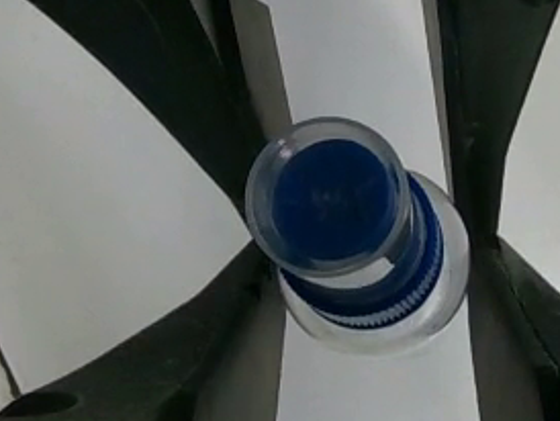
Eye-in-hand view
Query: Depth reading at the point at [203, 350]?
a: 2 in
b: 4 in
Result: b
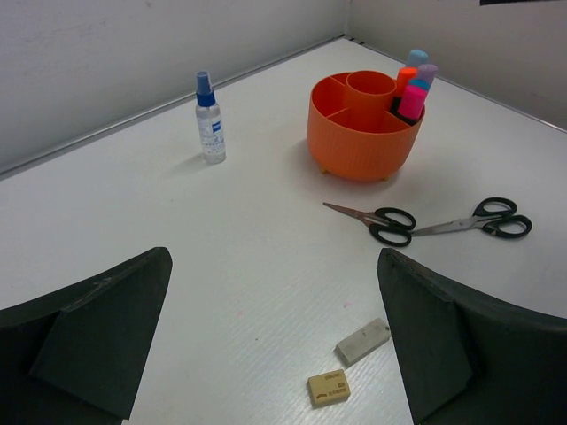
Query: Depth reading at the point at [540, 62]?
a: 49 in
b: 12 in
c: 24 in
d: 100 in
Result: c
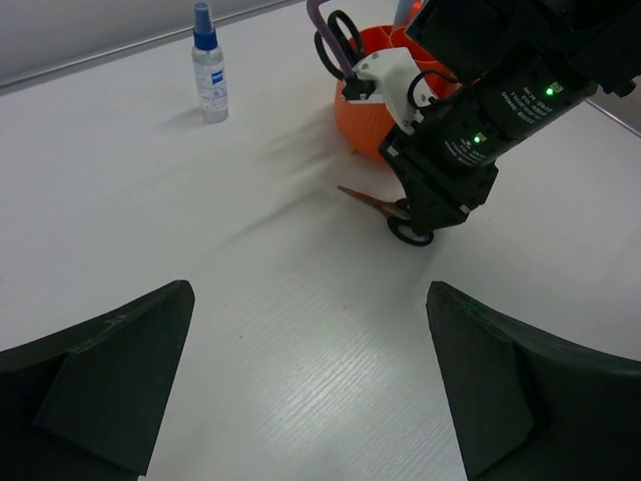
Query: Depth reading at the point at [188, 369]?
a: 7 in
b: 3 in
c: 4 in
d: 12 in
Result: d
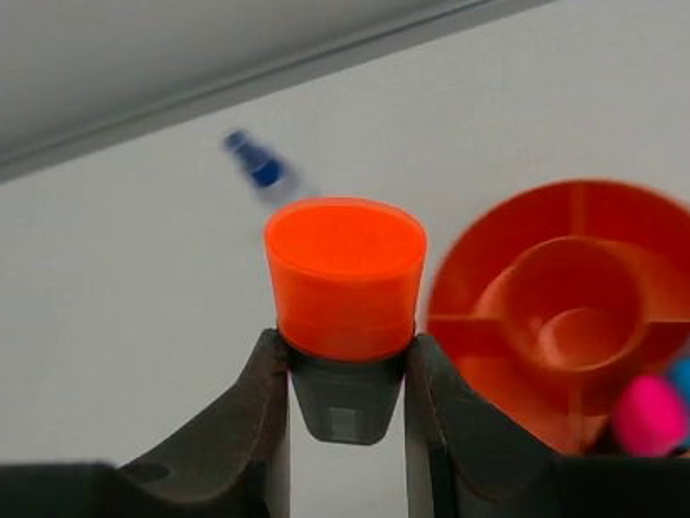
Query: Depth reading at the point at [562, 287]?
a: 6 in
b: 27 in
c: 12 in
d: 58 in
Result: c
